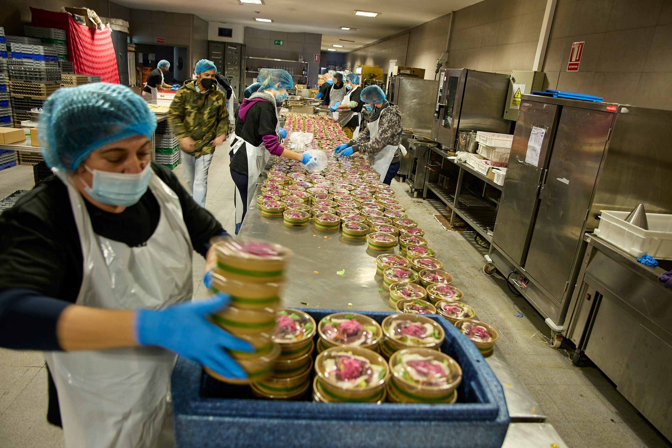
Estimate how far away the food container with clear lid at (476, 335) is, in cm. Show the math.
Endpoints: (457, 321), (490, 355)
Real span ≈ 18.0 cm
Span in pixels = √((490 - 457)² + (355 - 321)²) = 47 px
Focal length ≈ 410 px
Distance from the camera = focal length × real span / span in pixels = 410 × 18.0 / 47 = 157.0 cm
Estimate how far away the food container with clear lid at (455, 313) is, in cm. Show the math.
Endpoints: (436, 311), (474, 311)
Real span ≈ 15.7 cm
Span in pixels = 474 - 436 = 38 px
Distance from the camera = focal length × real span / span in pixels = 410 × 15.7 / 38 = 169.4 cm
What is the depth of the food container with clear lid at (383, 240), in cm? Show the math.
Endpoints: (367, 241), (397, 241)
Real span ≈ 17.0 cm
Span in pixels = 397 - 367 = 30 px
Distance from the camera = focal length × real span / span in pixels = 410 × 17.0 / 30 = 232.3 cm
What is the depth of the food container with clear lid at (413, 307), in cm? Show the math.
Endpoints: (396, 304), (435, 307)
Real span ≈ 16.2 cm
Span in pixels = √((435 - 396)² + (307 - 304)²) = 39 px
Distance from the camera = focal length × real span / span in pixels = 410 × 16.2 / 39 = 170.3 cm
